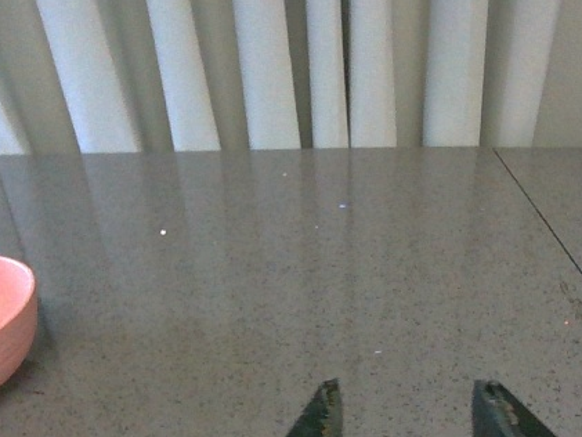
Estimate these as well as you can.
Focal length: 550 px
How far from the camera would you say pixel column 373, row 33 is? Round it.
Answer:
67 cm
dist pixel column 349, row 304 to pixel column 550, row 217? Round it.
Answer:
25 cm
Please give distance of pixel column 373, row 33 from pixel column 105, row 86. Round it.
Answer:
34 cm
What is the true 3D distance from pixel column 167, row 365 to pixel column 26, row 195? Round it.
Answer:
37 cm
